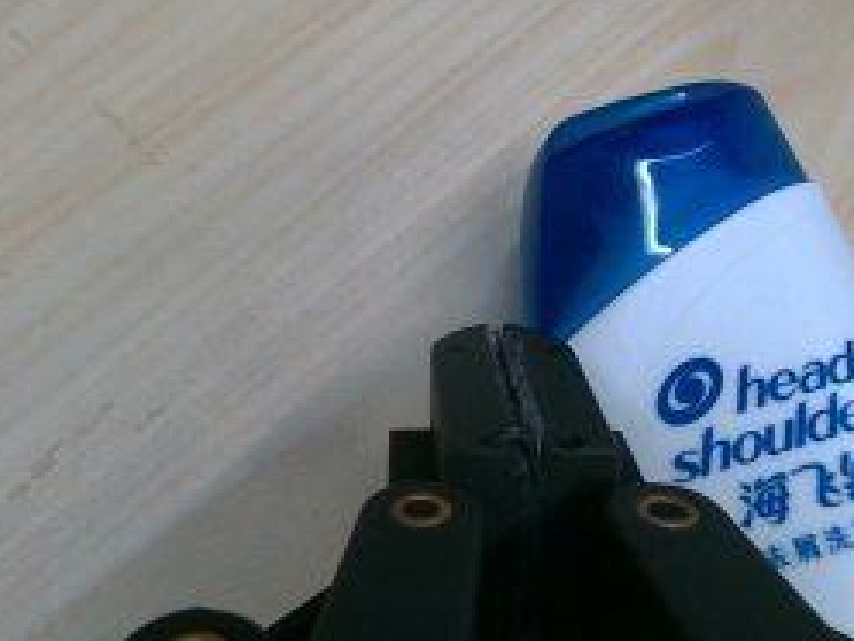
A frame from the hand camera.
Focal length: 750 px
Q: On the screen, to get to the bottle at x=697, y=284, which vertical direction does the blue cap at x=655, y=163 need to take?
A: down
Q: Does the blue cap at x=655, y=163 measure narrower than 0.04 m?
A: yep
Q: Horizontally speaking, does the bottle need to move left or right to be in the middle of the image?
A: left
Q: Picture the camera frozen in place: which way must the blue cap at x=655, y=163 move to reach the horizontal centre of the image?
A: left
